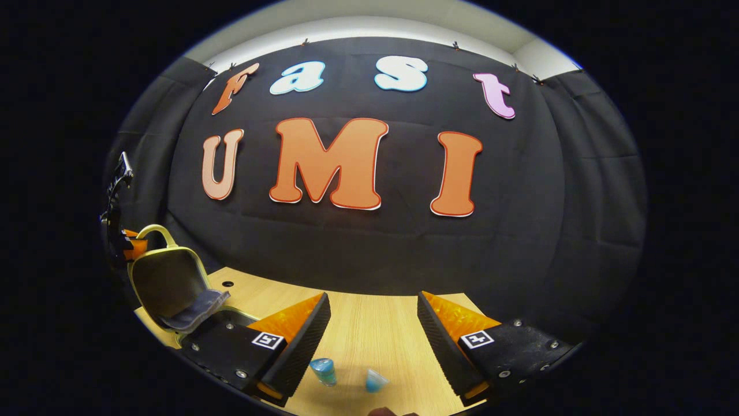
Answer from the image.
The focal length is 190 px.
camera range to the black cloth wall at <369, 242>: 56 centimeters
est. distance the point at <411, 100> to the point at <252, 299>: 92 centimeters
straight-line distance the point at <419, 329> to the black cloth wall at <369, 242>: 35 centimeters
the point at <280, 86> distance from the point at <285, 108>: 15 centimeters
